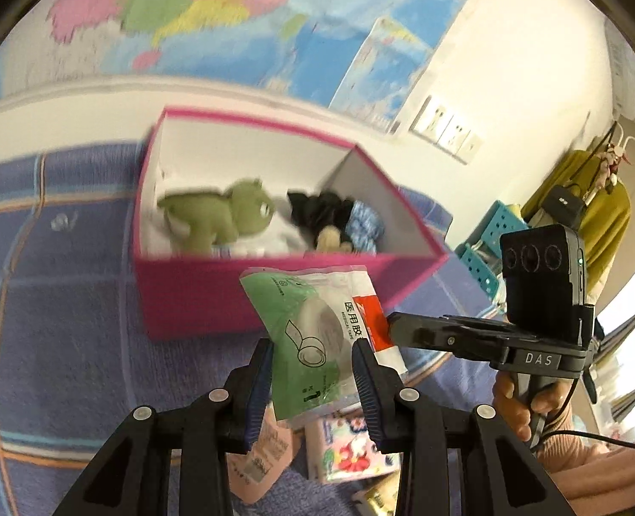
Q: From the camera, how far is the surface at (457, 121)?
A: I'd estimate 461 mm.
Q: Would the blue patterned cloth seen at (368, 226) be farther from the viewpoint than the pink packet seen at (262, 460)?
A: Yep
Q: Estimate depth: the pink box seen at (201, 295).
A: About 169 mm.
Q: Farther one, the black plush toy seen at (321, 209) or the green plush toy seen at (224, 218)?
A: The black plush toy is farther.
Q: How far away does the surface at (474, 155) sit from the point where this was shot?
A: It's 563 mm away.
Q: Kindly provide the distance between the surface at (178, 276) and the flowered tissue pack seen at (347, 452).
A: approx 176 mm
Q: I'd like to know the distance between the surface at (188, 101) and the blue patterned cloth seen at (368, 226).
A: They're about 303 mm apart.
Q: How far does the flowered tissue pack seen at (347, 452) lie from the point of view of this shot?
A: Around 159 mm.
